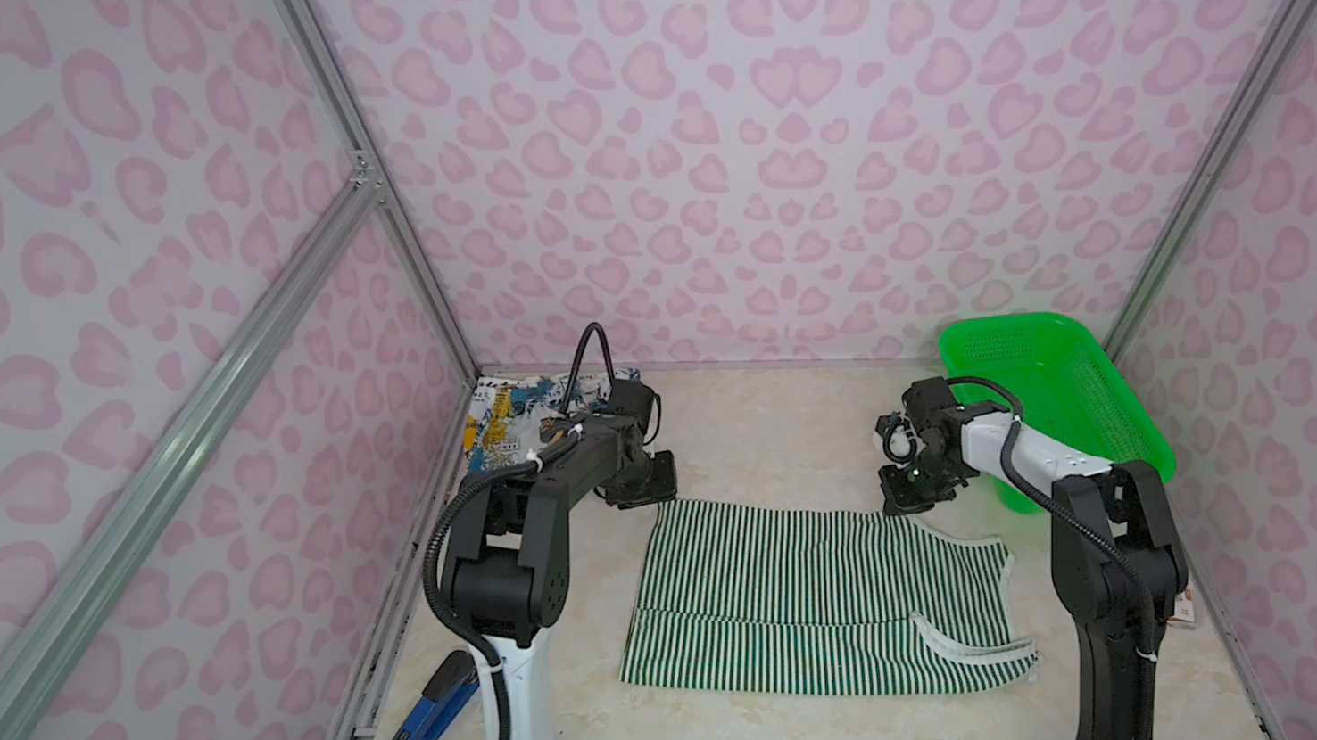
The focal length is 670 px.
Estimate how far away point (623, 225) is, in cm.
105.3
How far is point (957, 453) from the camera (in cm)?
77.2
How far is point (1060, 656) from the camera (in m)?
0.889
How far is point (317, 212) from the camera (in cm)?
85.9
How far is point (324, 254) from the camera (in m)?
0.816
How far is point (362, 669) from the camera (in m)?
0.931
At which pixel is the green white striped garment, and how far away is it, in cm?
(850, 601), 93.4 cm
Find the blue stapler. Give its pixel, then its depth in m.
(433, 717), 0.804 m
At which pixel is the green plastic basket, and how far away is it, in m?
(1050, 362), 1.208 m
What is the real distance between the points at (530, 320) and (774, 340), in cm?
43.9
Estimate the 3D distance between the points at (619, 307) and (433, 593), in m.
0.743
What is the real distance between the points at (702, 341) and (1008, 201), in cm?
56.0
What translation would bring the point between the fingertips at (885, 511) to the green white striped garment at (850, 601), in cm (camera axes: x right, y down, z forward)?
-6.4, 11.6, -7.7
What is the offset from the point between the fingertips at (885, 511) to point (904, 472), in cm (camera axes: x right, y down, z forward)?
0.8, -6.6, -8.9
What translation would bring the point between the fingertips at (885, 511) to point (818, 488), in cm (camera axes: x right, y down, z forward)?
-9.6, -3.0, 5.0
